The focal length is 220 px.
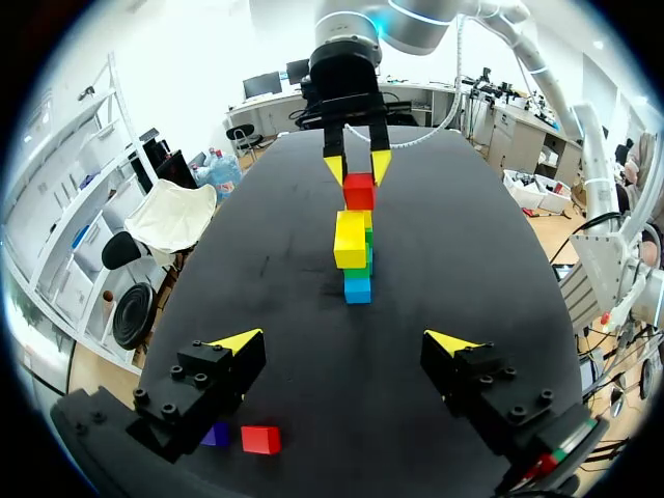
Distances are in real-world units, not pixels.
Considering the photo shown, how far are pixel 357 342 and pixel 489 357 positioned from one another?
0.194 meters

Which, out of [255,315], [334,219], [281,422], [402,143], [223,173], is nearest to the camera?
[281,422]

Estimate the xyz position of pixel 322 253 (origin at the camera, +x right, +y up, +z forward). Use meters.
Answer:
(-0.031, 0.000, 0.331)

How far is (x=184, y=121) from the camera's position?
1.552m

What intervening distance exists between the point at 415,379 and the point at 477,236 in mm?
255

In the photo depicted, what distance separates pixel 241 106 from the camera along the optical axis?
6.847 ft

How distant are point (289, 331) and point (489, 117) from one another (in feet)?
8.459

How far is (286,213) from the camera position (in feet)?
1.330

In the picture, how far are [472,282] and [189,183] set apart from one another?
6.472ft

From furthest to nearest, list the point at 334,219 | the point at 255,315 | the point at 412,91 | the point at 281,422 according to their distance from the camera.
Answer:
1. the point at 412,91
2. the point at 334,219
3. the point at 255,315
4. the point at 281,422

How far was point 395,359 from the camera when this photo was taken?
220mm

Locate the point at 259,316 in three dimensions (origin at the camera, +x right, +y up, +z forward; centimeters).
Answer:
(-11.1, -8.5, 27.1)

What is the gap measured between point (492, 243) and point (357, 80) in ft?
1.043

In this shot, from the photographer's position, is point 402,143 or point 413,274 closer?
point 413,274

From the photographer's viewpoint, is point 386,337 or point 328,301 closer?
point 386,337

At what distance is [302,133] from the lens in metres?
0.723

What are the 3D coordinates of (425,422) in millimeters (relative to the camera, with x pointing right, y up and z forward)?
(88, -177, 166)

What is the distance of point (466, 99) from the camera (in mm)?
1789

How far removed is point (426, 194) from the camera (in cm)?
40.3

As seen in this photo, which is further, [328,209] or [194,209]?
[194,209]

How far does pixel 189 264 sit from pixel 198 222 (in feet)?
3.202

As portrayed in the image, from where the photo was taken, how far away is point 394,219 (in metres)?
0.364

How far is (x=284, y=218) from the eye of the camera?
15.57 inches
